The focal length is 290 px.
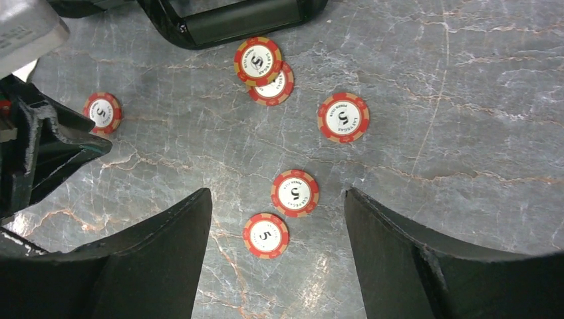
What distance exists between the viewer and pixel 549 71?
0.664ft

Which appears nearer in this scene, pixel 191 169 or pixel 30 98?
pixel 30 98

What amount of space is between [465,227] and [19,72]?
426mm

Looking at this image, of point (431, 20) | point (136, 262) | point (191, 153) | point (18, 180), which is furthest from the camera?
point (191, 153)

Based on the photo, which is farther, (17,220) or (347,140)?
(17,220)

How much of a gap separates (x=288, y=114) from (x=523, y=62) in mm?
174

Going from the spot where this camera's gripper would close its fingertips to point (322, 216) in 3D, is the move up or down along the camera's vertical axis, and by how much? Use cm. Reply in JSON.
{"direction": "down", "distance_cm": 3.0}

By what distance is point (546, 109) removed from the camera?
0.669ft

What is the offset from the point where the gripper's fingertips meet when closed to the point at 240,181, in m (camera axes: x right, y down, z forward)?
(-0.033, 0.002, 0.099)

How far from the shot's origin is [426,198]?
222 millimetres

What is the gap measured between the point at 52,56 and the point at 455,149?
0.369 meters

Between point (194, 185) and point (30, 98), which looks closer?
point (30, 98)

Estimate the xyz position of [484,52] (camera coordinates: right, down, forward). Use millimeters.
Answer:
(150, -79, 209)

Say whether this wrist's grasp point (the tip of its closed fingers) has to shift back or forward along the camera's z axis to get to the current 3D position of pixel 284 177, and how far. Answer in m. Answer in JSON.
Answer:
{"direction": "forward", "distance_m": 0.089}

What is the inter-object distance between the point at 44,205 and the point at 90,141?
128 millimetres

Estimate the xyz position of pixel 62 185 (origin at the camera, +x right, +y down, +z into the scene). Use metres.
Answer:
(-0.216, 0.025, 0.283)

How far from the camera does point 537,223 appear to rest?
0.210 m

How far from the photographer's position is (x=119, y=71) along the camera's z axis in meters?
0.264

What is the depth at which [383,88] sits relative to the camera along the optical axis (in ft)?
0.732

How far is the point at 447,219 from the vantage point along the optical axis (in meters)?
0.221

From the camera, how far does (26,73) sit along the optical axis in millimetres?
279

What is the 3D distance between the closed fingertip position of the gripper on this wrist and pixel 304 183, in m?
0.089

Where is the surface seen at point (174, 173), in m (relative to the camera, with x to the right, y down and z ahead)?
(-0.096, 0.011, 0.260)

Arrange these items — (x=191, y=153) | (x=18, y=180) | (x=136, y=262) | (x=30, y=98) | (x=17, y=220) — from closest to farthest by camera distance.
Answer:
(x=136, y=262), (x=30, y=98), (x=18, y=180), (x=191, y=153), (x=17, y=220)

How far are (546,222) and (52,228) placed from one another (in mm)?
433

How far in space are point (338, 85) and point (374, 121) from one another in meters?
0.041

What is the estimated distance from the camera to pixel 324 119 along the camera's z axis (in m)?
0.230
